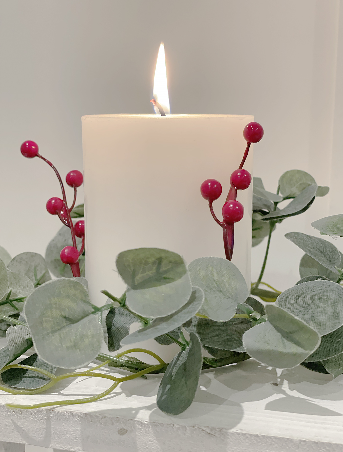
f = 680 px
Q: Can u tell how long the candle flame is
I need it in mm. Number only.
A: 33
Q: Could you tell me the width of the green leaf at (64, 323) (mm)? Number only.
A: 33
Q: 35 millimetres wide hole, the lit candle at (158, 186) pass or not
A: no
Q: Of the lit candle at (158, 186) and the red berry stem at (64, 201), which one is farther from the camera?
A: red berry stem
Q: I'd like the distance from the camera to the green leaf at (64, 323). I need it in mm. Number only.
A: 247
